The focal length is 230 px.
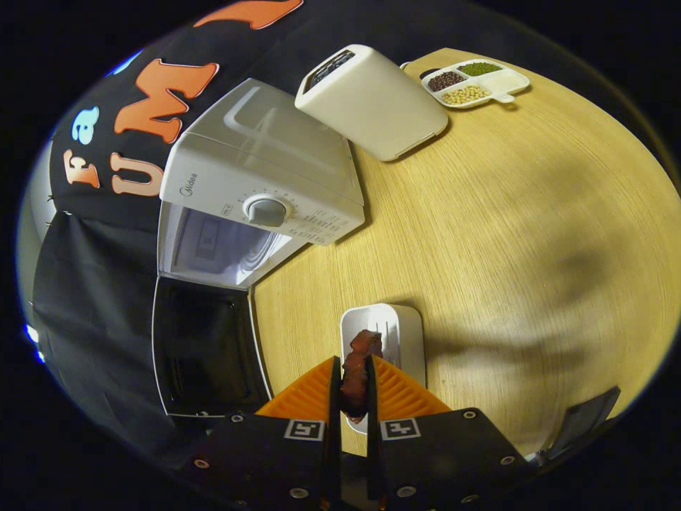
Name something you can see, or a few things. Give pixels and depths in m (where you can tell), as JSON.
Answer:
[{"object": "white divided tray", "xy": [477, 83]}, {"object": "white microwave", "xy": [259, 177], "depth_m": 0.186}, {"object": "wooden table", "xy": [528, 234], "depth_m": 0.151}, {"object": "white toaster", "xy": [372, 100], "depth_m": 0.181}, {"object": "small white rectangular dish", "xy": [397, 333], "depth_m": 0.174}]

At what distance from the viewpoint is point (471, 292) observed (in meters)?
0.183

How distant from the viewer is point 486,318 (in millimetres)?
167

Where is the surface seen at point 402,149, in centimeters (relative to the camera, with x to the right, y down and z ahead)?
(7.4, -15.0, 25.1)

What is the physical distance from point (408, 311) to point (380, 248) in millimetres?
100

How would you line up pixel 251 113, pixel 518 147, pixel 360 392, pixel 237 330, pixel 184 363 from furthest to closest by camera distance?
pixel 237 330
pixel 184 363
pixel 251 113
pixel 518 147
pixel 360 392

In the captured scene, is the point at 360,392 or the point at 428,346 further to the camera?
the point at 428,346

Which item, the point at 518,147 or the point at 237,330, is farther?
the point at 237,330

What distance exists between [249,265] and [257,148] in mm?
316

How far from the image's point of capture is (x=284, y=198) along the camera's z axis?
216mm

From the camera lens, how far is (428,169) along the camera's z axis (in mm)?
241

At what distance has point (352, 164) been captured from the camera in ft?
1.028

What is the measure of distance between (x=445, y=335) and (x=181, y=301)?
1.554 ft

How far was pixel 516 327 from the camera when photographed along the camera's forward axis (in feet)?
0.474

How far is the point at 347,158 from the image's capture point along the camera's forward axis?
311 mm

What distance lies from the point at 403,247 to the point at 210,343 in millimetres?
416

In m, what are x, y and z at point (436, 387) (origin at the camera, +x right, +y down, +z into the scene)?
(0.094, 0.149, 0.179)

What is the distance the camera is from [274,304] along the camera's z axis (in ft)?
1.404
